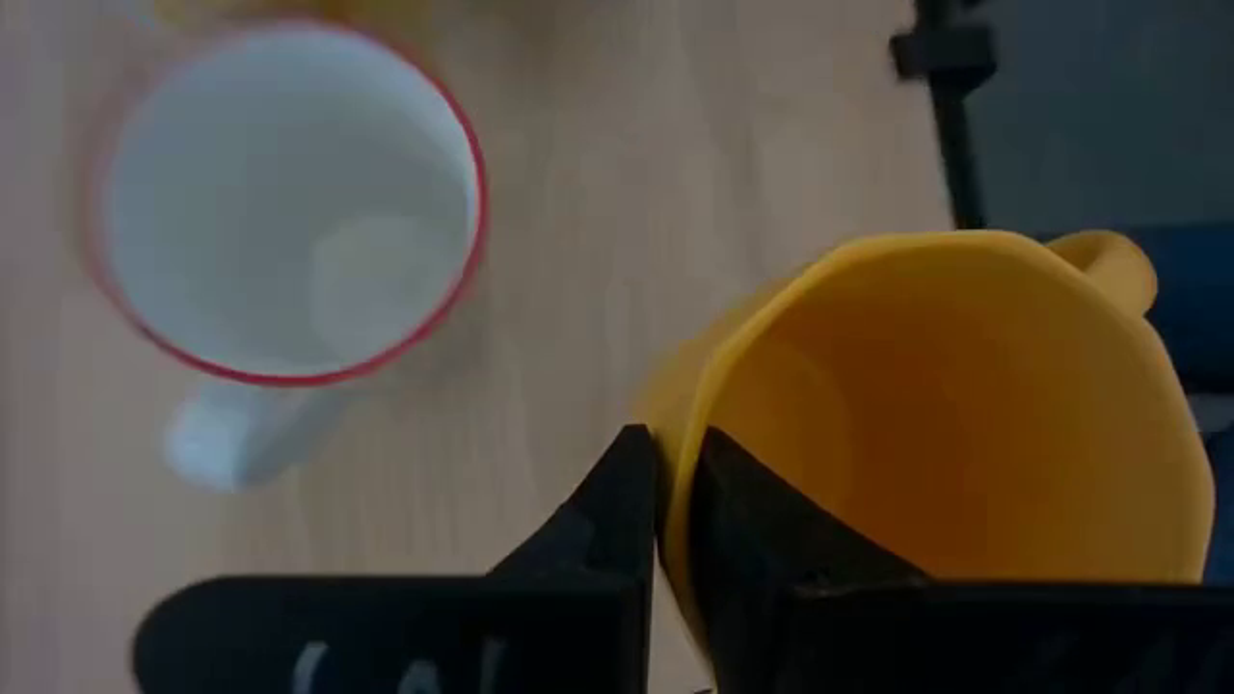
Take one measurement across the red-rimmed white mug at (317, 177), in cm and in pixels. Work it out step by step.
Actual size ≈ 8.4 cm
Edge pixels: (152, 340), (426, 71)
Size in the image = √((426 - 152)² + (340 - 71)²) = 384 px
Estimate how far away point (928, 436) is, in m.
0.146
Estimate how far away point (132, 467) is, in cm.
26.0
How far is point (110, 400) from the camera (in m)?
0.262
